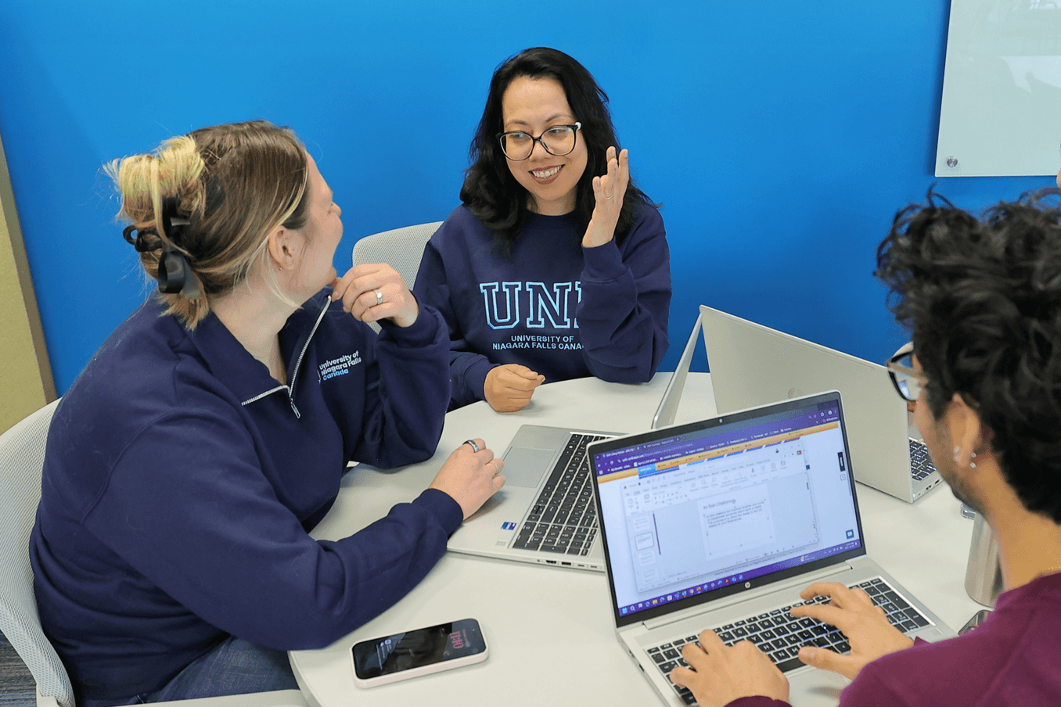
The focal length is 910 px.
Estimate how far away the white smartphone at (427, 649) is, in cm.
113.5
